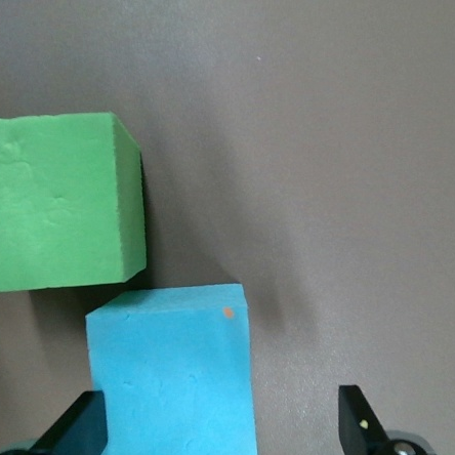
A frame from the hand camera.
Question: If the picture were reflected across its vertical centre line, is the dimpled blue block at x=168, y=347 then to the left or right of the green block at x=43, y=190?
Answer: Left.

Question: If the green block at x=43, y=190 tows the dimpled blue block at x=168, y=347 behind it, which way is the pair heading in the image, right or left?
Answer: Left.

